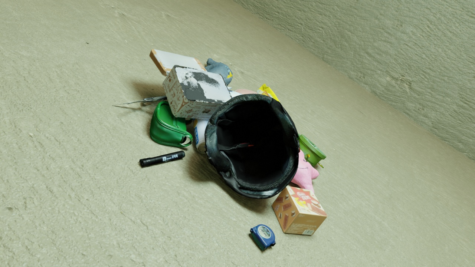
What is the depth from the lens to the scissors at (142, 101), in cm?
97.8
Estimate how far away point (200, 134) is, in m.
0.97
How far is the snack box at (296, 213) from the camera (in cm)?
88.6
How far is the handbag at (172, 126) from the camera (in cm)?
95.5
